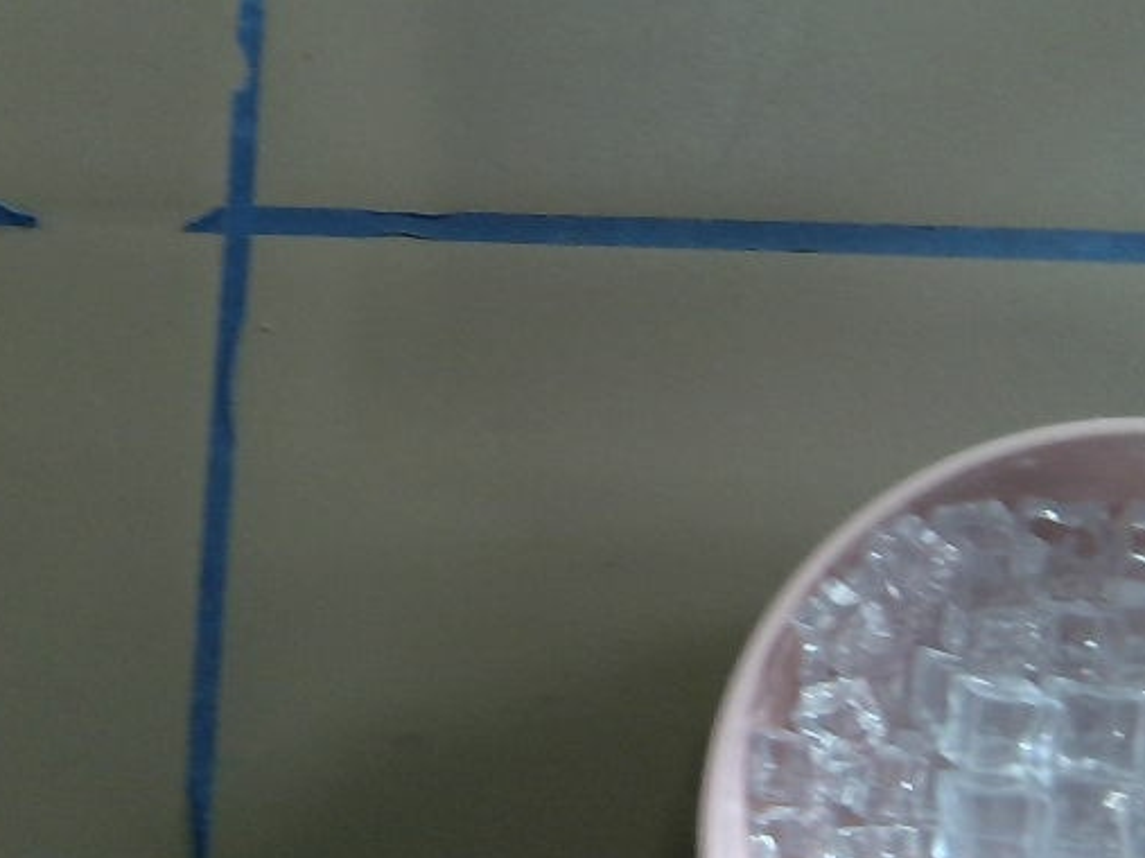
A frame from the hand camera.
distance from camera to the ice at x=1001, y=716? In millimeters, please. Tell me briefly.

It's about 292 mm away.

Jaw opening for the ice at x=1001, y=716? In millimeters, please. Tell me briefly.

Around 28 mm across.

